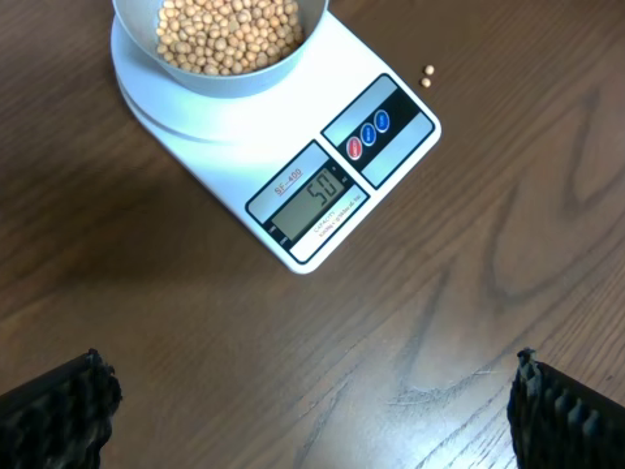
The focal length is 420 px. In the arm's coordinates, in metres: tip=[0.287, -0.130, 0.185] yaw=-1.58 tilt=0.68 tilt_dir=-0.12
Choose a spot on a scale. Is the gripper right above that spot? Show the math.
Scale: at (301, 151)
Where the gripper would land: (289, 347)
Offset right in the picture ≈ 0.005 m
Offset up in the picture ≈ 0.128 m
Picture right, in the arm's axes = (cos(yaw), sin(yaw)) = (cos(-1.58), sin(-1.58)) = (-0.009, -1.000)
Picture up, in the arm's axes = (-sin(yaw), cos(yaw)) = (1.000, -0.009)
Move = offset right * picture right + offset up * picture up = 0.005 * (-0.009, -1.000) + 0.128 * (1.000, -0.009) = (0.128, -0.006) m
New position = tip + move = (0.287, -0.130) + (0.128, -0.006) = (0.415, -0.136) m
Length of the move = sqrt(0.128^2 + (-0.006)^2) = 0.128 m
Lined up (within 0.02 m)? 0.128 >= 0.02, so no
